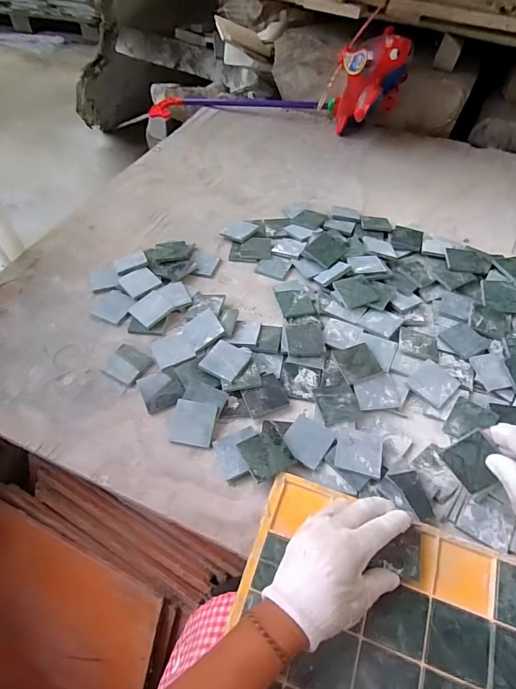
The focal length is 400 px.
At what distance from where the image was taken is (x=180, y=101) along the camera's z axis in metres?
0.978

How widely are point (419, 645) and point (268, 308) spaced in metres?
0.419

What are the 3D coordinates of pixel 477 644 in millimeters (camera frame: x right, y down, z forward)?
(186, 254, 343)

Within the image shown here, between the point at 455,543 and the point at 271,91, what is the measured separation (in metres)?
1.103

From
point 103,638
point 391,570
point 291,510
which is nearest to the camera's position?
point 391,570

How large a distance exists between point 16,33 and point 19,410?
2.406 m

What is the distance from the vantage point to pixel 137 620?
51.4 centimetres

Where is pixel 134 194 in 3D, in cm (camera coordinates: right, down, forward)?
(-22.7, -27.5, 74.2)

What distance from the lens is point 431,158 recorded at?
862 millimetres

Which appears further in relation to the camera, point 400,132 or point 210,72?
point 210,72

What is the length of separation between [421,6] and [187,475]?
0.932 m

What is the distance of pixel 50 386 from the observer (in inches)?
19.62

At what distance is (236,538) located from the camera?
0.404 metres

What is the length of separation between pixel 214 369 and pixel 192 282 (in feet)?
0.592

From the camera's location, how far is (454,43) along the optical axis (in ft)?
2.663

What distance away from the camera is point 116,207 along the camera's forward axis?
2.353 ft

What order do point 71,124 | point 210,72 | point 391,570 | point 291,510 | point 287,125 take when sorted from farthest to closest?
point 71,124 > point 210,72 > point 287,125 > point 291,510 > point 391,570

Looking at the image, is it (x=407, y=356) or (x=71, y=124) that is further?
(x=71, y=124)

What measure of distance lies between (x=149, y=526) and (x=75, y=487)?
0.131 m

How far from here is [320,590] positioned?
12.55 inches

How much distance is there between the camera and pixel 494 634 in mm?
345

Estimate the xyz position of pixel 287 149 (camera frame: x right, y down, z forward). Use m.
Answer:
(0.063, -0.412, 0.856)
